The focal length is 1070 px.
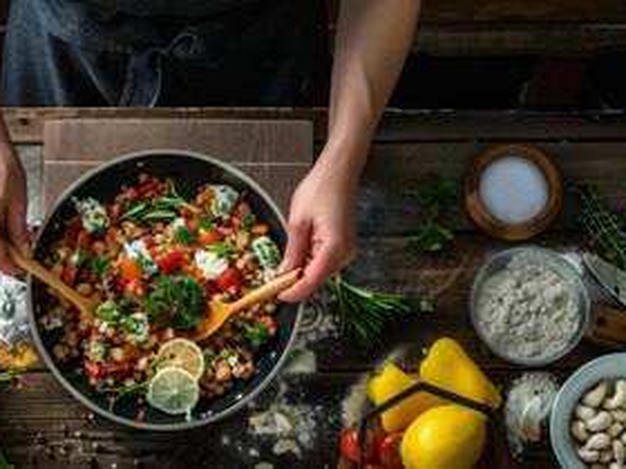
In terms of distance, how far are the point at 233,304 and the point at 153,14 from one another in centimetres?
63

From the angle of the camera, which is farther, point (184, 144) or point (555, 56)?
point (555, 56)

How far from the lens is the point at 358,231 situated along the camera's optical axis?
250 cm

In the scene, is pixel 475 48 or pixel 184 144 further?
pixel 475 48

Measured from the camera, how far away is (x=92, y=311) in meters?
2.15

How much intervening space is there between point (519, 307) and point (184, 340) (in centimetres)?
77

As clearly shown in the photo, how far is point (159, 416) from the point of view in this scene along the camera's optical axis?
2.20 metres

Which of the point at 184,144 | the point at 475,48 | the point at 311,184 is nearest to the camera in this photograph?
the point at 311,184

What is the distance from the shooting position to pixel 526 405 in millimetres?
2437

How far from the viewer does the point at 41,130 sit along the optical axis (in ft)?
8.04

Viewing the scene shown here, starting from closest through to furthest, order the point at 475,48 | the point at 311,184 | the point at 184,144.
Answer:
the point at 311,184 → the point at 184,144 → the point at 475,48

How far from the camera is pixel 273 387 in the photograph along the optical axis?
239 centimetres

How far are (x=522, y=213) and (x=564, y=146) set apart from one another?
0.73 feet

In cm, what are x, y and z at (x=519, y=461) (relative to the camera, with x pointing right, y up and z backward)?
(45, -50, -243)

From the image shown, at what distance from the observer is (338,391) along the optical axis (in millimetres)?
2411

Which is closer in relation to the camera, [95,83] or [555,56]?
[95,83]

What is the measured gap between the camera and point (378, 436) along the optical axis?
2292 mm

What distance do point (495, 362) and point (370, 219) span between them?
43cm

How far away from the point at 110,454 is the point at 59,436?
12 cm

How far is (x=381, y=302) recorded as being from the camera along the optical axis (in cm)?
240

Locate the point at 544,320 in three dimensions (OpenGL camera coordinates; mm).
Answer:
(506, -190, -2453)

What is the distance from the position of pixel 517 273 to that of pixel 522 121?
0.39m

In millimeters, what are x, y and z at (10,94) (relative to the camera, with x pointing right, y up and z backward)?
(-762, 354, -2632)
